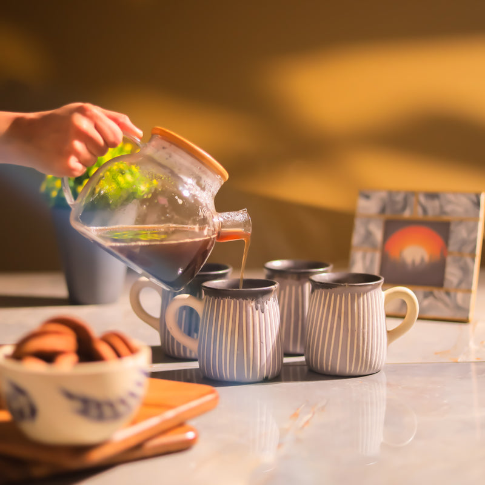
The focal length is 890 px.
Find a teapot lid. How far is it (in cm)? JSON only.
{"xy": [192, 151], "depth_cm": 88.2}
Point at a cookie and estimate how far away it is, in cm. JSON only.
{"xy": [45, 345], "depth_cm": 69.1}
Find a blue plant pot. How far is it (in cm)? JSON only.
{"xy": [86, 265], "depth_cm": 135.6}
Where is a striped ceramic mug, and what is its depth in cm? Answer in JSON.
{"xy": [234, 330], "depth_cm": 90.8}
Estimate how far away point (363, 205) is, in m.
1.389
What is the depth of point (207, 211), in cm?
93.7
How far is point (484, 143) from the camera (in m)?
1.846
